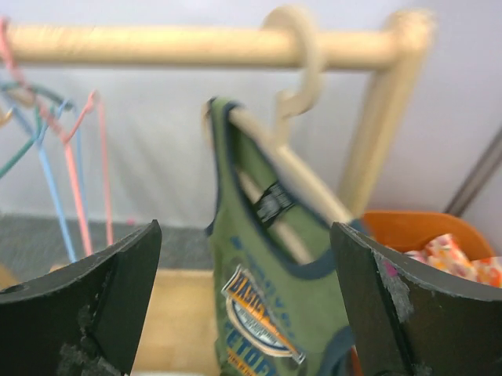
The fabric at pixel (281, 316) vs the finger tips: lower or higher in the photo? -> lower
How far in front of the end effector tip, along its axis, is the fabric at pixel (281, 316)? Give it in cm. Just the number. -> 5.5
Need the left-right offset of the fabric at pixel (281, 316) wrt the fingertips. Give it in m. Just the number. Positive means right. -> 0.045
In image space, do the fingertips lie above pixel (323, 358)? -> yes
